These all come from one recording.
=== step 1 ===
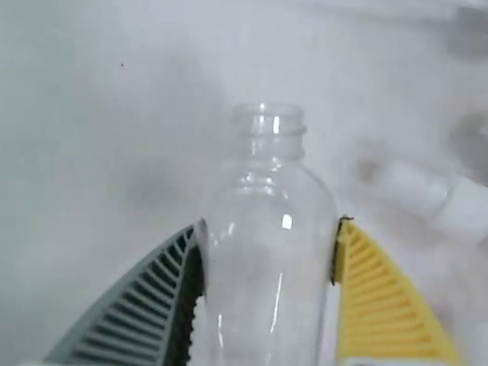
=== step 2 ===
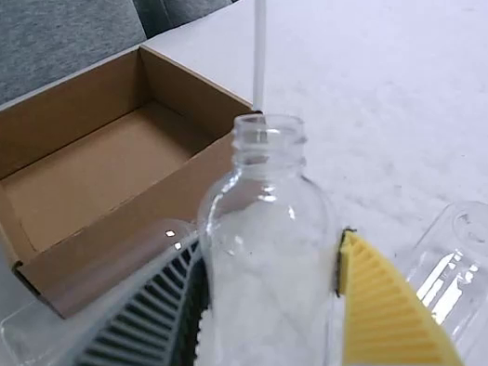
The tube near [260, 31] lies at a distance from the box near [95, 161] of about 10.3 inches.
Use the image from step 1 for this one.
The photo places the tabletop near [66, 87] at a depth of 7.0 inches.
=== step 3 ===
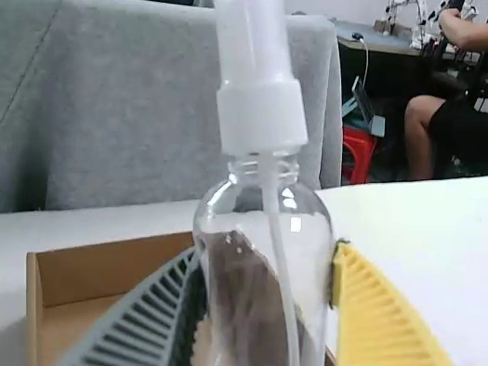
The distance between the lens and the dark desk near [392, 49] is 70.6 inches.
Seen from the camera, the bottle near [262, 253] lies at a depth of 4.4 inches.
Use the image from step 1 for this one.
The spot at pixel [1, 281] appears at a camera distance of 7.1 inches.
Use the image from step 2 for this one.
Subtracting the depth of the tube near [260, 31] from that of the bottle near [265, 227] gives -15.5 inches.
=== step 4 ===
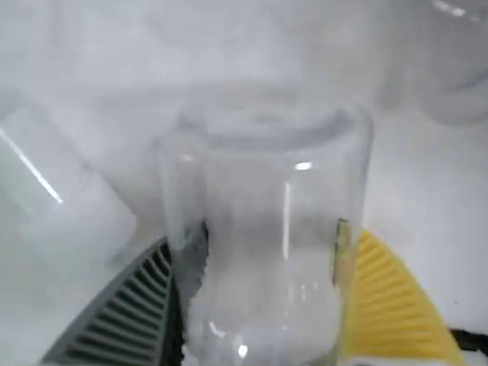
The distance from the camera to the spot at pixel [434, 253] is 5.4 inches.
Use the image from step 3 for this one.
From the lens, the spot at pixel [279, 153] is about 4.3 inches away.
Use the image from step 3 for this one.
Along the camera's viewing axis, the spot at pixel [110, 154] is 18.8 inches out.
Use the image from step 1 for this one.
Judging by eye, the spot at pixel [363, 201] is 6.5 inches from the camera.
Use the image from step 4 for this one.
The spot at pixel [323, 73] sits 4.1 inches from the camera.
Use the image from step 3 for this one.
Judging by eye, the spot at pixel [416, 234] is 20.6 inches from the camera.
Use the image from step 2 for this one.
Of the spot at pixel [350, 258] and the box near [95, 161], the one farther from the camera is the box near [95, 161].
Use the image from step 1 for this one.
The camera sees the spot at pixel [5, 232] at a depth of 7.1 inches.
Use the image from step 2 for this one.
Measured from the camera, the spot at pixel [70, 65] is 19.9 inches away.
